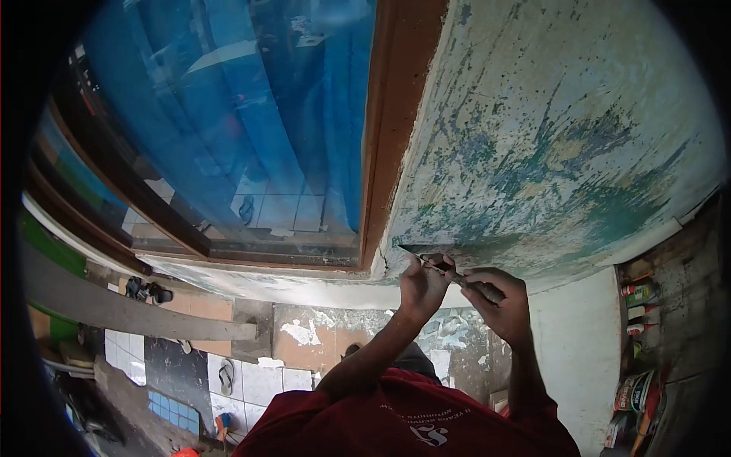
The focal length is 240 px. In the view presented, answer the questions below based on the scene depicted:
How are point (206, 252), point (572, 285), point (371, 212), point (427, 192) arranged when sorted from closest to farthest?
point (427, 192) < point (371, 212) < point (206, 252) < point (572, 285)

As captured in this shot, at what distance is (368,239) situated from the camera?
435mm

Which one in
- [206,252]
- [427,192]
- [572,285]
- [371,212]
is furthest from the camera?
[572,285]

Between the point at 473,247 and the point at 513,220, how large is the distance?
0.394 feet

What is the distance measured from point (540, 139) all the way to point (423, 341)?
4.702 ft

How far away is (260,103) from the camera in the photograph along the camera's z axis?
1.408 metres

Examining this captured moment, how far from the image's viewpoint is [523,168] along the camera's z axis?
0.209 meters

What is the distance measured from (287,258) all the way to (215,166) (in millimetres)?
1723

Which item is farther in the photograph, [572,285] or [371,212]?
[572,285]

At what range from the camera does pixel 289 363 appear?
125.4 cm

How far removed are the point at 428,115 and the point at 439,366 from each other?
1.524 metres

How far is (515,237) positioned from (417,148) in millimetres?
292

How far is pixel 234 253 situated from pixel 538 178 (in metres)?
0.728

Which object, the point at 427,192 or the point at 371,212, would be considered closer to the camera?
the point at 427,192

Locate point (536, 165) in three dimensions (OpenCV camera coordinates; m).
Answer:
(0.170, -0.077, 0.202)

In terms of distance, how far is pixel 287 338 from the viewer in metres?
1.313

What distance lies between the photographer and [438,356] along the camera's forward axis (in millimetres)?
1339

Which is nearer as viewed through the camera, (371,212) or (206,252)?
(371,212)

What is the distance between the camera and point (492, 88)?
0.131m

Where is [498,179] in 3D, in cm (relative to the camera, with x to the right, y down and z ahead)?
(13.3, -6.3, 23.1)

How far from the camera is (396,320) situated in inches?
14.91

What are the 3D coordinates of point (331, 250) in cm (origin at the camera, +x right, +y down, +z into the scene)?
(-12.6, 3.8, 61.8)

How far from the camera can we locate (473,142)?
184 mm
